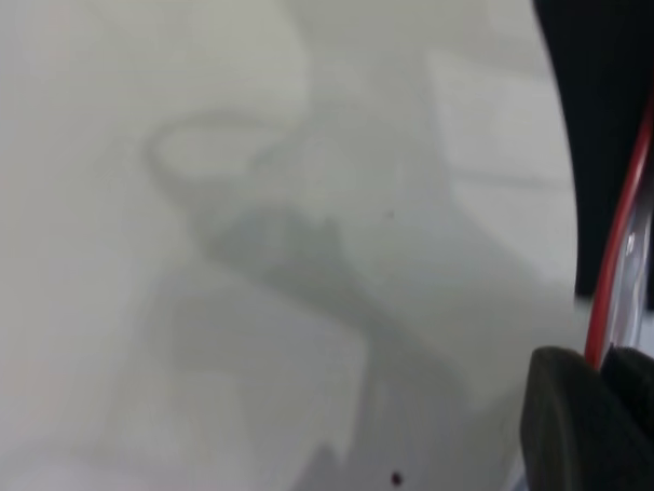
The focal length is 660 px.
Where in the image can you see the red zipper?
[616,242]

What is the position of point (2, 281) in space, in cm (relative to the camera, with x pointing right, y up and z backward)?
(-11.8, -1.3, -24.3)

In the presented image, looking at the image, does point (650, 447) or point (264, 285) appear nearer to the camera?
point (650, 447)

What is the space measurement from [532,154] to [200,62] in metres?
0.160

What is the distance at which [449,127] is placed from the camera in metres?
0.310

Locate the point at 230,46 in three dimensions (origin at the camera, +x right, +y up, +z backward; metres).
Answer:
(-0.045, 0.093, -0.312)

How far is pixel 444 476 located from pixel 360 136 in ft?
0.487

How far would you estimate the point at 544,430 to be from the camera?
0.389 ft

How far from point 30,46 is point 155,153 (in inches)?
2.92

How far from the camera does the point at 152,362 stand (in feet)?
0.801

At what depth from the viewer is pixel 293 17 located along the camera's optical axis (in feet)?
1.075

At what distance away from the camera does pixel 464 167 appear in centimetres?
30.1

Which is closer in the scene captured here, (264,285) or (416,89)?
(264,285)

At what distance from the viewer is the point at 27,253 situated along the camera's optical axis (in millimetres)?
251

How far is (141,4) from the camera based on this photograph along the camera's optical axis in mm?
313

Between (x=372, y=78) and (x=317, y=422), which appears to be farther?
(x=372, y=78)

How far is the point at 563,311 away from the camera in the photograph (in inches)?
10.85

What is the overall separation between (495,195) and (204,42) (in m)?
0.152
